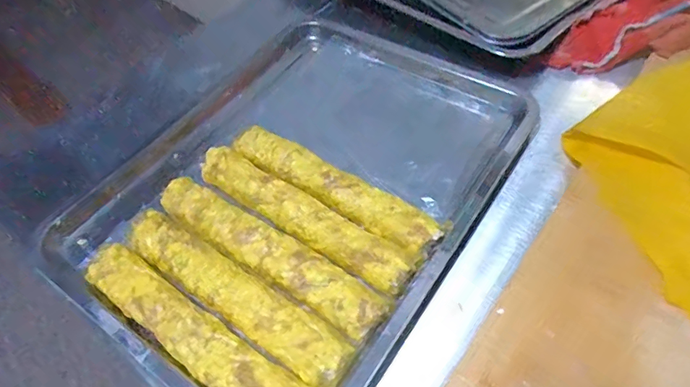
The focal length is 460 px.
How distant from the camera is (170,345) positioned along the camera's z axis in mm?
343

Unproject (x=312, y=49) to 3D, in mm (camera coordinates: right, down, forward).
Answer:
(-41, -183, 581)

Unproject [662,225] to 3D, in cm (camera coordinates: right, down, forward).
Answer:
(25.8, 2.6, 37.3)

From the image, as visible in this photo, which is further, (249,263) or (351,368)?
(249,263)

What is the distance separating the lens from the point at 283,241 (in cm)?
38.9

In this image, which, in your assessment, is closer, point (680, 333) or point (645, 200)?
point (680, 333)

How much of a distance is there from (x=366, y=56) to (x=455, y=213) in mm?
253

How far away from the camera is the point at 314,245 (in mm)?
395

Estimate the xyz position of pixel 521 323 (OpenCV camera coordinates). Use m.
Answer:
(0.132, 0.097, 0.341)

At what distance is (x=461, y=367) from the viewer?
32.8 cm

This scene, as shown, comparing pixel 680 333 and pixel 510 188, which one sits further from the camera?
pixel 510 188

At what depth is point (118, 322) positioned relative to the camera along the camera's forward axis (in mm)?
365

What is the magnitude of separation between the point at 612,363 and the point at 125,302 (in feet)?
1.204

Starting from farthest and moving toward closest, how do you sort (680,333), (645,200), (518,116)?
(518,116) → (645,200) → (680,333)

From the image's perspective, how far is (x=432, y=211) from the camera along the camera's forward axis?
42.5 centimetres

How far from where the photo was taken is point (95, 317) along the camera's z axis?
0.360m

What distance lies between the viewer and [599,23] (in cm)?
54.0

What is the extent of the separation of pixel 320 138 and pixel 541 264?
0.832ft

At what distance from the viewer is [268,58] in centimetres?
56.5

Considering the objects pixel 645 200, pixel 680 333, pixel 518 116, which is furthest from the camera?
pixel 518 116

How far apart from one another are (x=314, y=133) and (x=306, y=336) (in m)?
0.238

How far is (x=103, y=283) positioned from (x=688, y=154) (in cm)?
51.8

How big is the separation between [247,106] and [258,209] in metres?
0.156
